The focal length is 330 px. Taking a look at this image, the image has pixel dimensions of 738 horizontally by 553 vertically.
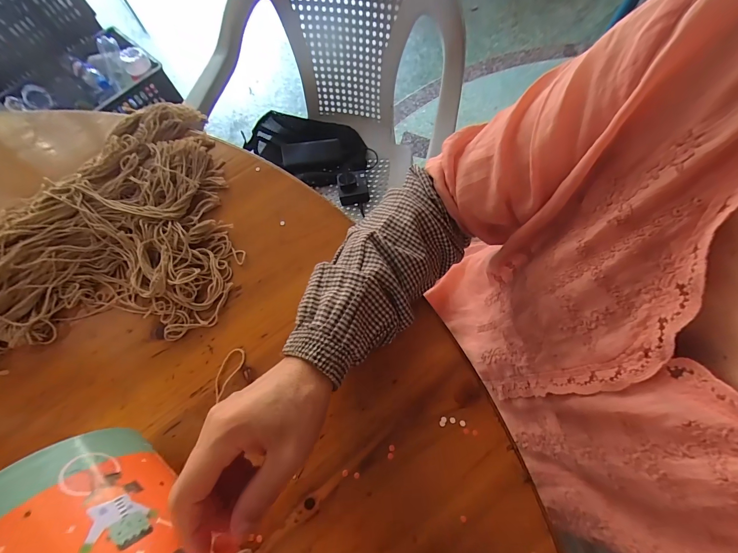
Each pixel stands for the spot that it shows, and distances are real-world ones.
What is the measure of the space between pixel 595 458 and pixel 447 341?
0.15 metres

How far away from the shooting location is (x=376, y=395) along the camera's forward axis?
323mm

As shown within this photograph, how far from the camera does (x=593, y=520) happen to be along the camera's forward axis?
0.29 m

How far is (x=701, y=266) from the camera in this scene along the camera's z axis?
0.18m

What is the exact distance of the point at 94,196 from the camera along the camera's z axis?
1.226 feet

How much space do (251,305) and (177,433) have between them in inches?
5.39

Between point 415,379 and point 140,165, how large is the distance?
40.9cm

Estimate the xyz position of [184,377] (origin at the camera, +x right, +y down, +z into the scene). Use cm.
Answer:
(-18.8, 10.3, 33.8)

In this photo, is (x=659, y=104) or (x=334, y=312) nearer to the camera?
(x=659, y=104)

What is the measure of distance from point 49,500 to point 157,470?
5.9cm

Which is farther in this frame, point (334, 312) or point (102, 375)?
point (102, 375)

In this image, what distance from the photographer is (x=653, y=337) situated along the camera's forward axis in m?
0.21

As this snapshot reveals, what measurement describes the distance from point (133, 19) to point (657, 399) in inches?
87.95

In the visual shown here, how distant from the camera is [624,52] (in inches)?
7.56

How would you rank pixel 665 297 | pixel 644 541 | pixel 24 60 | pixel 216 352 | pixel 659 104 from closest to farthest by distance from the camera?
pixel 659 104 → pixel 665 297 → pixel 644 541 → pixel 216 352 → pixel 24 60

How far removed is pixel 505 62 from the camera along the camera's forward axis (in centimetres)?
151.1

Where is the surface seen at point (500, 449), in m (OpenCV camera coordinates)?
(0.119, 0.156, 0.300)

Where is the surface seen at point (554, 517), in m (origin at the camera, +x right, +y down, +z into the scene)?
(0.188, 0.244, 0.337)

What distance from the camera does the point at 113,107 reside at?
1182mm

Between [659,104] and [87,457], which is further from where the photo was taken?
[87,457]

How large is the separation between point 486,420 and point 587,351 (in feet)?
0.35

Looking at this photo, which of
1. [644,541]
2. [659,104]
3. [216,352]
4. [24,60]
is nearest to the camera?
[659,104]

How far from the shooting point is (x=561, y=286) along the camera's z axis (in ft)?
0.88
